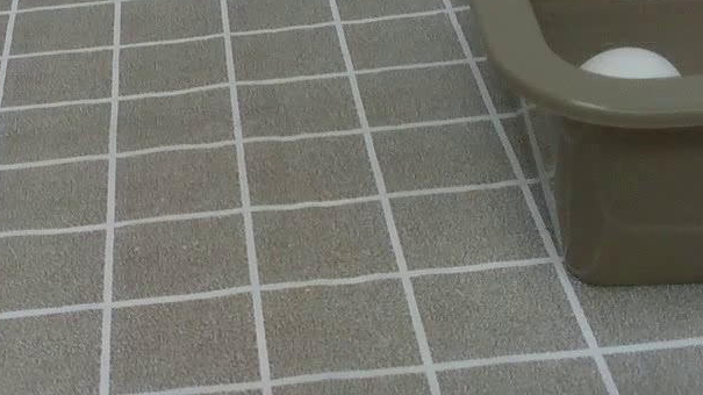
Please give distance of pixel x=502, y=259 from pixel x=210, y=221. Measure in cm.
9.7 cm
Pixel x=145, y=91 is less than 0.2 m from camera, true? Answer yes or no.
no
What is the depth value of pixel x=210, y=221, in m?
0.355 m
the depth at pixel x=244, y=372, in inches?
11.9 in
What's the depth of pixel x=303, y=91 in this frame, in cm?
41.5 cm
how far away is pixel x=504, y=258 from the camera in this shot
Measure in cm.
34.3 cm
